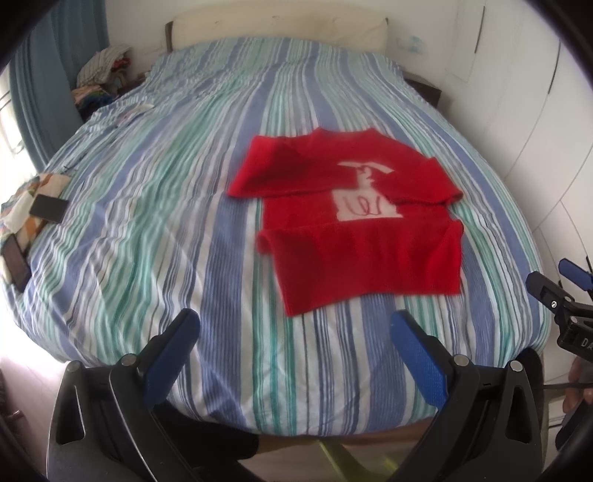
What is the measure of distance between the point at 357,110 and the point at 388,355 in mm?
678

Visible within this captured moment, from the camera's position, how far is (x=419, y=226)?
345mm

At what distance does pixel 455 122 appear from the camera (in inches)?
51.65

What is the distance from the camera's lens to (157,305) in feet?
0.869

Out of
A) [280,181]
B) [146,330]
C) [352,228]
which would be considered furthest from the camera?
[280,181]

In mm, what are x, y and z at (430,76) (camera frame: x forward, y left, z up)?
(1318, -1217, 1493)

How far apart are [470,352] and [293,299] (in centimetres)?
28.7

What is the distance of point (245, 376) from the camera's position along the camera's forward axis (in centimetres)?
22.7

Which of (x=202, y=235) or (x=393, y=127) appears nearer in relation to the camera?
(x=202, y=235)

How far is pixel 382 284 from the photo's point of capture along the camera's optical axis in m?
0.290

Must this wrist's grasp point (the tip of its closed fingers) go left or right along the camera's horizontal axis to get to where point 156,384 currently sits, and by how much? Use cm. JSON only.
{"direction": "left", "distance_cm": 4.8}

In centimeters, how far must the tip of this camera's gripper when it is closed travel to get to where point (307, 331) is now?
14.9

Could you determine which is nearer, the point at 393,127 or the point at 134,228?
the point at 134,228

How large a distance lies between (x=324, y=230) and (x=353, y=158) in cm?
23.2

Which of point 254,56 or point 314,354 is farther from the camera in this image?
point 254,56

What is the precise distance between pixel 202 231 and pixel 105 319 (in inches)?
8.22

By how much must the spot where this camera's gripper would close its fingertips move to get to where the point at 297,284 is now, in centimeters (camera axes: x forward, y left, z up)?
(15.1, -0.7, -1.4)

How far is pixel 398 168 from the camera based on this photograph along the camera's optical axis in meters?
0.439

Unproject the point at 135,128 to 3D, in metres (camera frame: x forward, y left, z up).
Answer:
(0.583, 0.551, 0.412)

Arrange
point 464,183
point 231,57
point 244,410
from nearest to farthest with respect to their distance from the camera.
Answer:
point 244,410 < point 464,183 < point 231,57

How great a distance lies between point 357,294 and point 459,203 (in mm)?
353

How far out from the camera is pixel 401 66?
1320 millimetres

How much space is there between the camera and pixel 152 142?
0.508 metres

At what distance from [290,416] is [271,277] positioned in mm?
182

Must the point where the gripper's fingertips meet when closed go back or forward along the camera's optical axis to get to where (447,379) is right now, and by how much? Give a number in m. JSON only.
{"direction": "back", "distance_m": 0.075}

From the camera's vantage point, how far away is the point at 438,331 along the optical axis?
261 mm

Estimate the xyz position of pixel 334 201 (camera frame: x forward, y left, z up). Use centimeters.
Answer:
(38.0, -7.2, 7.5)
